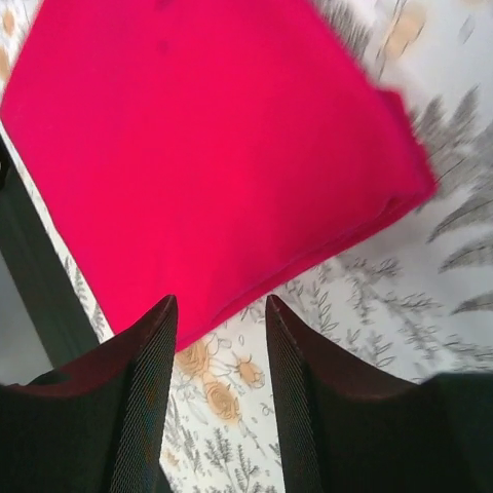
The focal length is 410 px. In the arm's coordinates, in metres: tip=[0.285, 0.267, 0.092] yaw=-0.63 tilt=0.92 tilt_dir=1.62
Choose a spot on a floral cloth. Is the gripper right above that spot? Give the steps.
Floral cloth: pixel (448, 292)
Spot straight below the gripper: (290, 275)
Error right in the picture ≈ 0.062 m
Error up in the picture ≈ 0.000 m
Picture right, in the arm's axes = (cos(yaw), sin(yaw)) = (cos(-0.63), sin(-0.63)) = (0.808, -0.589)
Picture up, in the arm's axes = (-sin(yaw), cos(yaw)) = (0.589, 0.808)
Move = error right × picture right + error up × picture up = 0.062 × (0.808, -0.589) + 0.000 × (0.589, 0.808) = (0.050, -0.037) m
New position = tip + move = (0.285, 0.267) + (0.050, -0.037) = (0.335, 0.230) m
Distance to move = √(0.050² + (-0.037)²) = 0.062 m
Lined up (within 0.02 m)? 0.062 ≥ 0.02, so no
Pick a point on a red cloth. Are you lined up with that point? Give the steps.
Red cloth: pixel (209, 148)
Spot straight below the gripper: (290, 275)
Error right in the picture ≈ -0.045 m
Error up in the picture ≈ 0.059 m
Picture right, in the arm's axes = (cos(yaw), sin(yaw)) = (cos(-0.63), sin(-0.63)) = (0.808, -0.589)
Picture up, in the arm's axes = (-sin(yaw), cos(yaw)) = (0.589, 0.808)
Move = error right × picture right + error up × picture up = -0.045 × (0.808, -0.589) + 0.059 × (0.589, 0.808) = (-0.002, 0.074) m
New position = tip + move = (0.285, 0.267) + (-0.002, 0.074) = (0.283, 0.341) m
Distance to move = √((-0.002)² + 0.074²) = 0.074 m
Lined up (within 0.02 m)? 0.074 ≥ 0.02, so no
